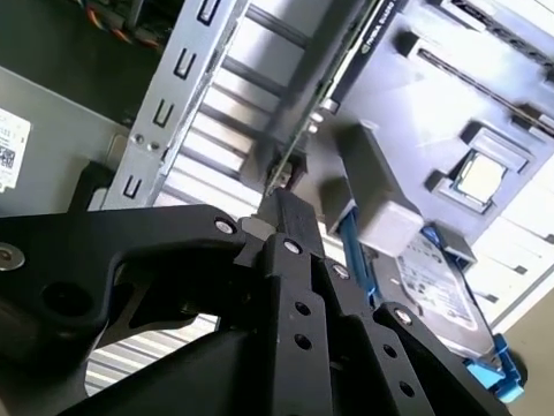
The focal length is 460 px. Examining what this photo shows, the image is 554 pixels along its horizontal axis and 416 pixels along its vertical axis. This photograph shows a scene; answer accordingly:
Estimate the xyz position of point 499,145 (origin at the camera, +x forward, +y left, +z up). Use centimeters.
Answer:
(35.8, -17.3, 4.8)

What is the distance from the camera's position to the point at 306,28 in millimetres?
331

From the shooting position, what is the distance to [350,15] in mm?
325

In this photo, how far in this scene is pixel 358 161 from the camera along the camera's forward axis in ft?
1.064

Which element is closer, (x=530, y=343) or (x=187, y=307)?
(x=187, y=307)

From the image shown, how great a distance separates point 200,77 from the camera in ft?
0.586

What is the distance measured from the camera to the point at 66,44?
0.245 metres

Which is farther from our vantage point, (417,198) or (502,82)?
(417,198)

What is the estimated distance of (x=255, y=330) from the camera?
90 millimetres

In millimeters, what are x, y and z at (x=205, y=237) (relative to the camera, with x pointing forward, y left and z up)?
(109, 17, -7)

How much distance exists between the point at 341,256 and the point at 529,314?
138.3 centimetres

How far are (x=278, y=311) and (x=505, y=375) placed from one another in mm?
255

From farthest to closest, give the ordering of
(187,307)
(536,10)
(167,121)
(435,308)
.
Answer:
(536,10)
(435,308)
(167,121)
(187,307)

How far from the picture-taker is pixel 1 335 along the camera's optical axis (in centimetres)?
6.3

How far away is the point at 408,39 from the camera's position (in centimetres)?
32.2

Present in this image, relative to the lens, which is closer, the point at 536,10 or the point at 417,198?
the point at 536,10

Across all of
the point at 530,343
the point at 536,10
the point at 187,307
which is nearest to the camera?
the point at 187,307

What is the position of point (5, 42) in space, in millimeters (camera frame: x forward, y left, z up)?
(211, 126, 77)

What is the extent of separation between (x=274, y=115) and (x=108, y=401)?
0.317 metres

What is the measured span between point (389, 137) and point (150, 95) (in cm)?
22.8

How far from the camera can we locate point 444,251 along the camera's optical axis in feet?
1.261

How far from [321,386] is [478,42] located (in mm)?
325

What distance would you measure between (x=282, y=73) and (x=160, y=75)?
0.598ft
